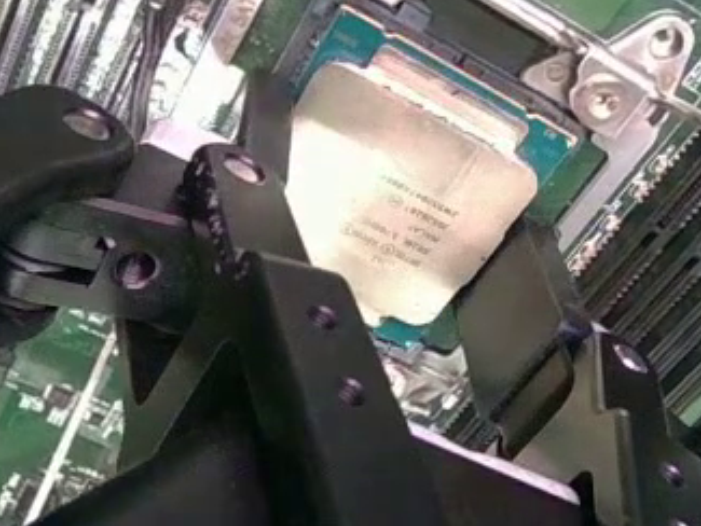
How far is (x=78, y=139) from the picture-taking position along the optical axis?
0.10 meters

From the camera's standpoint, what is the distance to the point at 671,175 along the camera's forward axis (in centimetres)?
15.3

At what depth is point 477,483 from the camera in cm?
9.0

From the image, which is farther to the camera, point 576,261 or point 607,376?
point 576,261

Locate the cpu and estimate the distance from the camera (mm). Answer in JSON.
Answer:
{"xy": [410, 205], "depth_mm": 148}

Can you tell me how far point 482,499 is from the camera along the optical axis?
8.9cm

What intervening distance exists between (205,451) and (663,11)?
10.5 centimetres

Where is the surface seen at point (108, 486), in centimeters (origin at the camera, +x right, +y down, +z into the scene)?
(-2.0, 1.9, 7.2)

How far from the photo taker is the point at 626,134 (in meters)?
0.15

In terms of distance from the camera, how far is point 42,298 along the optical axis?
0.335ft

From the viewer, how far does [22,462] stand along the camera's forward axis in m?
0.20

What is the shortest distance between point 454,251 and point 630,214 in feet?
0.11

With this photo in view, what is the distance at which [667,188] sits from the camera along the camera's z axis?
154 mm

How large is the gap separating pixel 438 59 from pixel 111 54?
55 millimetres

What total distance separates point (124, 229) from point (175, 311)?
1.3cm

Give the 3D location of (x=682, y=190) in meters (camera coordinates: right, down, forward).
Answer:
(0.060, -0.013, 0.154)

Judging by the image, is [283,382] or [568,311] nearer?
[283,382]

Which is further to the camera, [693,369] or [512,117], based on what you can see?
[693,369]
